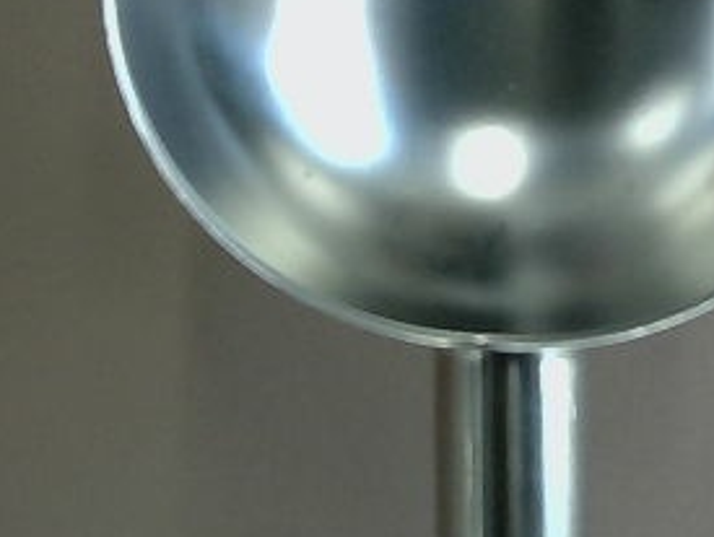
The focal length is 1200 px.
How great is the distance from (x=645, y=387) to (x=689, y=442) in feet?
0.043

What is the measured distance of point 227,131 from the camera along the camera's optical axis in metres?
0.163

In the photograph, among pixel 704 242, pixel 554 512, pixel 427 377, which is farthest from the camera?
pixel 427 377

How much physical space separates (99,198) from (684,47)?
110mm

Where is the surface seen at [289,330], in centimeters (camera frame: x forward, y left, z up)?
(22.2, 1.2, -1.1)

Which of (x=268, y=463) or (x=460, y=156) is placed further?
(x=268, y=463)

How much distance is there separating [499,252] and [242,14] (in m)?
0.049

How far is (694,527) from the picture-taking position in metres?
0.222

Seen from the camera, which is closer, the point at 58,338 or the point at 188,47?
the point at 188,47

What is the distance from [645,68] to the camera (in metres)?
0.167

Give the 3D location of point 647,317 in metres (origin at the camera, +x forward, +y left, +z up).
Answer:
(0.148, -0.036, -0.006)

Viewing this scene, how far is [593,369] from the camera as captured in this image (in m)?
0.220

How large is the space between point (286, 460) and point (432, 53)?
0.090m

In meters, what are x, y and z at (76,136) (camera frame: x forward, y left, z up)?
(0.221, 0.051, 0.024)

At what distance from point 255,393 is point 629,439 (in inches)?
2.72

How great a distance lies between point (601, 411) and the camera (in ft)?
0.724

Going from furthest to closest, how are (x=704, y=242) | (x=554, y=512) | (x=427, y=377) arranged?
1. (x=427, y=377)
2. (x=704, y=242)
3. (x=554, y=512)

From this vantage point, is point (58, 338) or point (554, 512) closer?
point (554, 512)

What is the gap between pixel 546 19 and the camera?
0.548ft

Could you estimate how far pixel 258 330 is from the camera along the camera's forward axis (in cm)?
22.3

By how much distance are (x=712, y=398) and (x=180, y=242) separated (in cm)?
10.2

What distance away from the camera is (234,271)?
22.2cm

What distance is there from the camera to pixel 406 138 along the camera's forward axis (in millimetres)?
166
